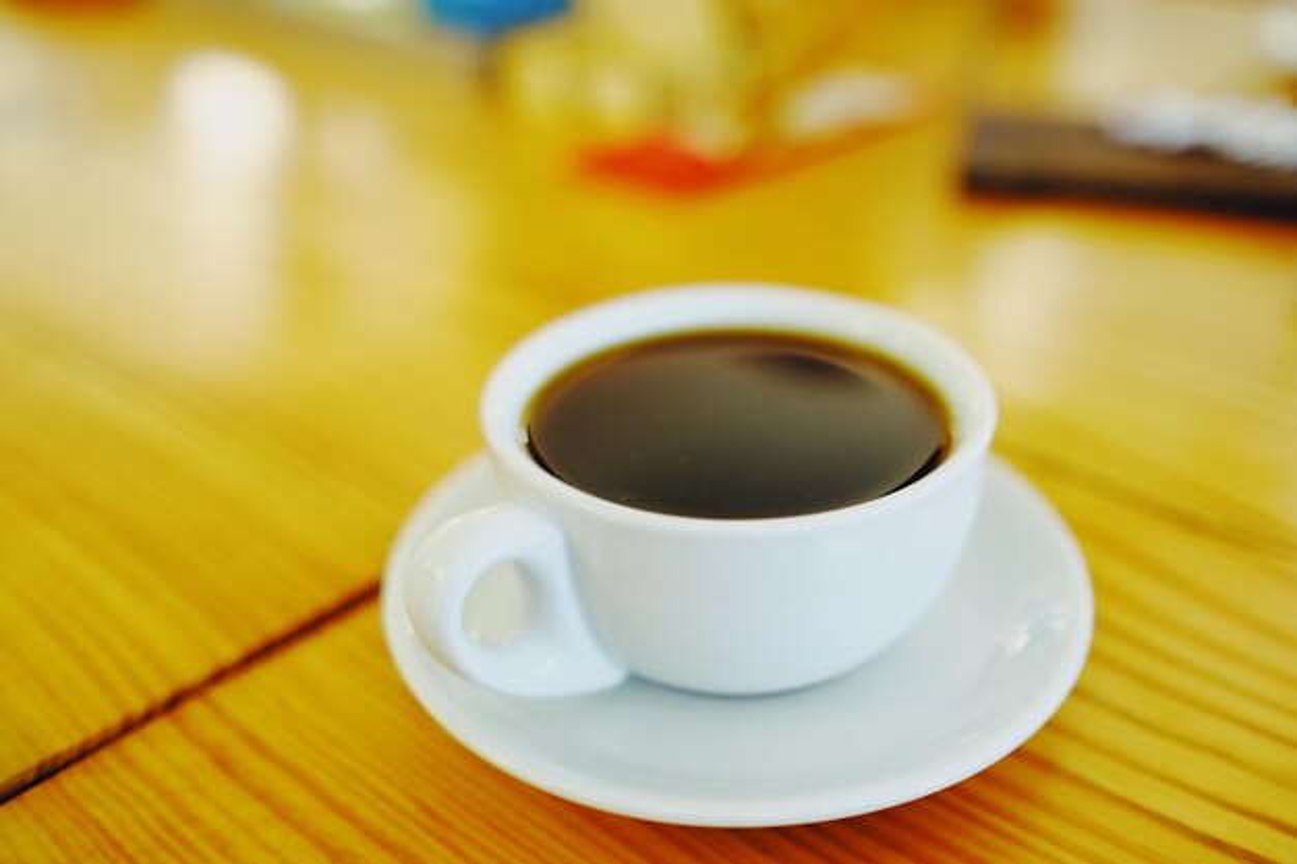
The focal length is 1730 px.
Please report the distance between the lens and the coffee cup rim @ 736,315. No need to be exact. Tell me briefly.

The coffee cup rim @ 736,315 sits 419 millimetres from the camera.

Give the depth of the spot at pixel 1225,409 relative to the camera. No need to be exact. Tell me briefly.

The depth of the spot at pixel 1225,409 is 472 millimetres.

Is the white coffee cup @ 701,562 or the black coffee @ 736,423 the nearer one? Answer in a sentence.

Of the white coffee cup @ 701,562 and the black coffee @ 736,423, the lower depth value goes to the white coffee cup.

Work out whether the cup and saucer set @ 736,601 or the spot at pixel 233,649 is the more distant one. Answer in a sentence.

Between the cup and saucer set @ 736,601 and the spot at pixel 233,649, the greater distance from the camera belongs to the spot at pixel 233,649.

